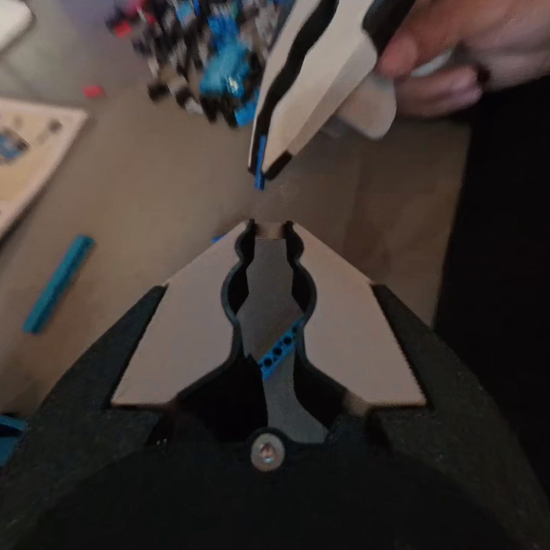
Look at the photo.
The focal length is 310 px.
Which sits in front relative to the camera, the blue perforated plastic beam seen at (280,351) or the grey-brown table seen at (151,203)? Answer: The blue perforated plastic beam, it seems.
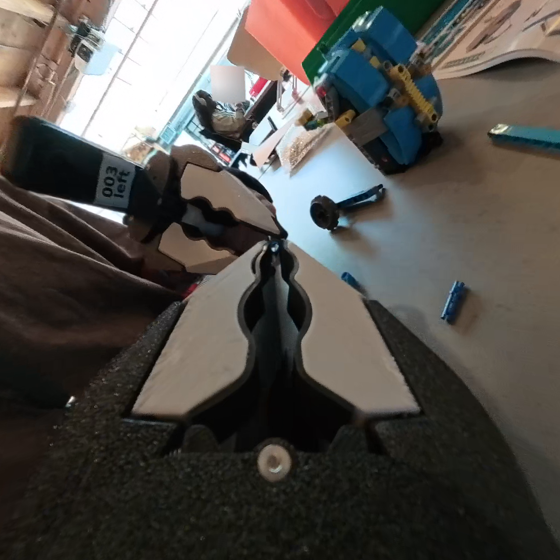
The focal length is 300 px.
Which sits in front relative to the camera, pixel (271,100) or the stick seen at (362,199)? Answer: The stick seen at (362,199), it seems.
